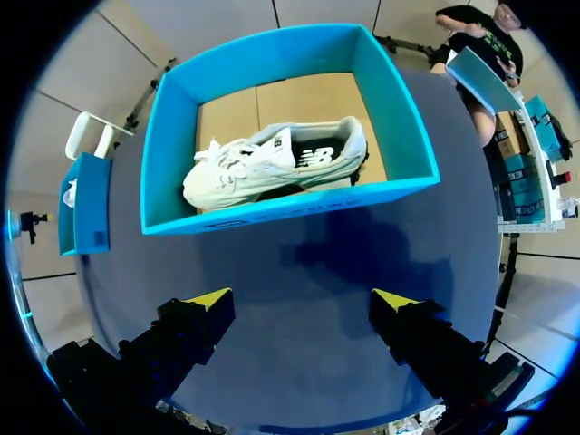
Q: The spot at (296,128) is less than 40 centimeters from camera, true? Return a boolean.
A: true
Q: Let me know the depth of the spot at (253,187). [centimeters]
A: approx. 23.6 centimeters
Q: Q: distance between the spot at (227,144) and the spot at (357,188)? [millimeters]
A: approx. 178 millimeters
